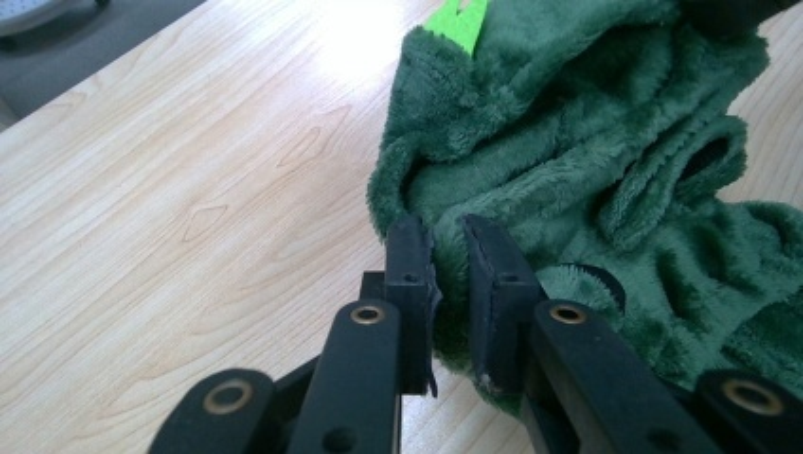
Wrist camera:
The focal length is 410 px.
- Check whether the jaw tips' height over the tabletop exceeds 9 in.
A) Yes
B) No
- B)
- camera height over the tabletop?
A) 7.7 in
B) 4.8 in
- A)
